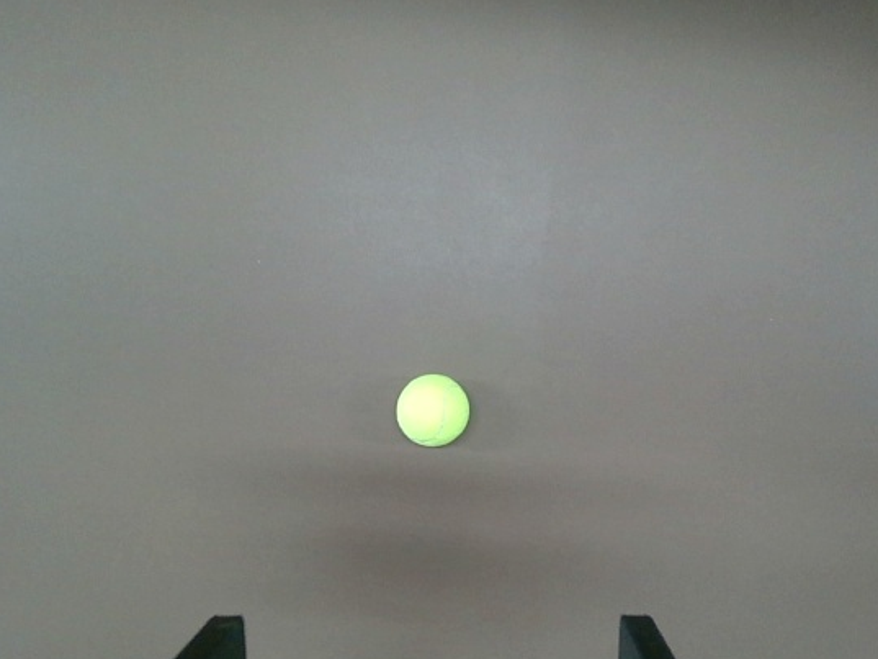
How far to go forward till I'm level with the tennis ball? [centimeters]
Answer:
40.0 centimeters
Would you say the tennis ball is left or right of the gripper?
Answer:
Left
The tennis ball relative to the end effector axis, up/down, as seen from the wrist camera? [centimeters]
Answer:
Up: 1.3 centimeters
